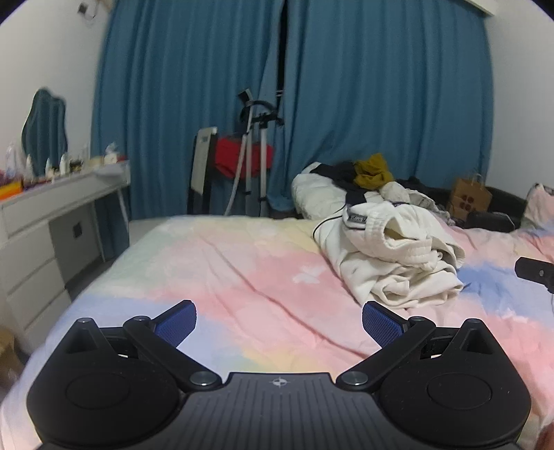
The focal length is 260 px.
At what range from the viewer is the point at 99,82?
1.35m

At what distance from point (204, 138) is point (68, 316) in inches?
49.21

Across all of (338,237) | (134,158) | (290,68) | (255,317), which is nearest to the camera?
(255,317)

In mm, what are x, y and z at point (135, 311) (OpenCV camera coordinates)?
(-221, 105, 354)

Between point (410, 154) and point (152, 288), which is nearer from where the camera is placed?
point (152, 288)

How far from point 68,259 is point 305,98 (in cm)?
203.2

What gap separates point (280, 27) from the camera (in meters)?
1.34

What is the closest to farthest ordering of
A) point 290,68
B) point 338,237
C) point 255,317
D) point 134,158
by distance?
1. point 255,317
2. point 338,237
3. point 290,68
4. point 134,158

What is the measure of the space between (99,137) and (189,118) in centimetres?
76.6

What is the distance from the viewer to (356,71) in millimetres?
1456

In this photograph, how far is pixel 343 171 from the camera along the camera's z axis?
1.48 m

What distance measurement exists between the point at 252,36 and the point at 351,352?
6.141 feet

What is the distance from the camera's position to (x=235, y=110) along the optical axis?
1.56 metres

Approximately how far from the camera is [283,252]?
610 mm

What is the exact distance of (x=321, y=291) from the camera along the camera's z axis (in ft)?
1.51

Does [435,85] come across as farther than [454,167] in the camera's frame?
No

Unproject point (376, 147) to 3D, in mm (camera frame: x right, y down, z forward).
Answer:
(702, -682, 1687)

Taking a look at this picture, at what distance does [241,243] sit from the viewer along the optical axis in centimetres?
64.6

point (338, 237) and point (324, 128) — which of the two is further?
point (324, 128)

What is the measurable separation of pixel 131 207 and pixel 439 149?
2.46m

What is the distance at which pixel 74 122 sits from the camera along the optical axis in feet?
4.15

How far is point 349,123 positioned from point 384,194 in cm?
63.2

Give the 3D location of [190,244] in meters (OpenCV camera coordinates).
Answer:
(-0.213, 0.003, 0.612)
